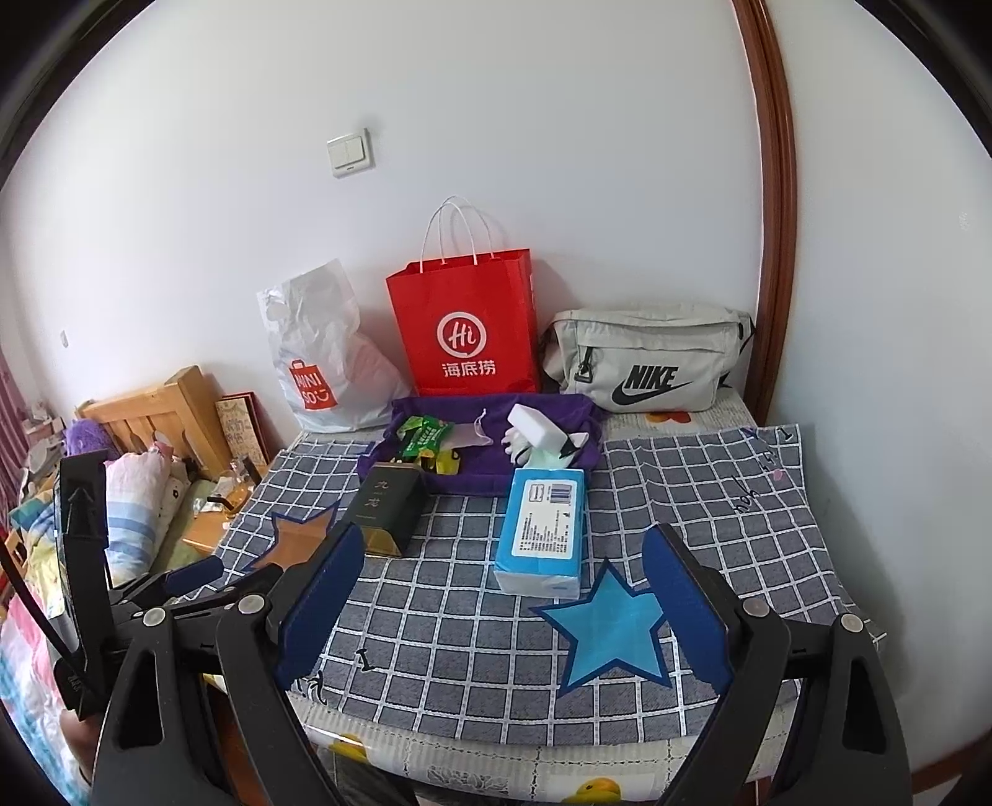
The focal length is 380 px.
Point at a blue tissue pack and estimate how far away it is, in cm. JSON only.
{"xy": [539, 552], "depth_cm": 38.6}
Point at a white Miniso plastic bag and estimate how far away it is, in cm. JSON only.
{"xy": [335, 379], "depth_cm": 60.9}
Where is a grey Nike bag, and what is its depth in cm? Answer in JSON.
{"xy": [666, 356], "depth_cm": 59.6}
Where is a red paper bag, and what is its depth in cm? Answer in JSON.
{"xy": [466, 317], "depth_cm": 61.4}
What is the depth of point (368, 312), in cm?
75.2
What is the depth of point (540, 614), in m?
0.378
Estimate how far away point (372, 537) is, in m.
0.447
